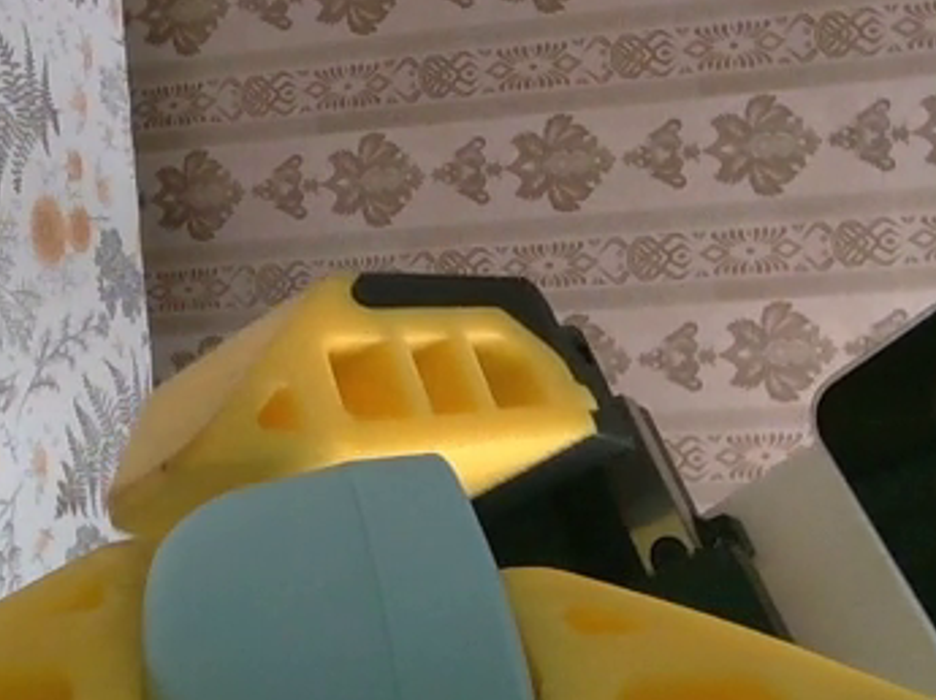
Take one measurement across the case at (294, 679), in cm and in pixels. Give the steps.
True size ≈ 2.6 cm
Opposite edges: (149, 691), (524, 661)
Apparent size = √((524 − 149)² + (691 − 661)²) = 376 px
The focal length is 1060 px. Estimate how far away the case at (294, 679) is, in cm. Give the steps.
Depth = focal length × true size ÷ apparent size = 1060 × 2.6 ÷ 376 = 7.3 cm
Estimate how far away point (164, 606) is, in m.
0.079
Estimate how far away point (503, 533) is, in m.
0.167
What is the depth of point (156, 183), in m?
0.811
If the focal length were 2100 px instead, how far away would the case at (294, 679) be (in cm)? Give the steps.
Depth = focal length × true size ÷ apparent size = 2100 × 2.6 ÷ 376 = 14.5 cm
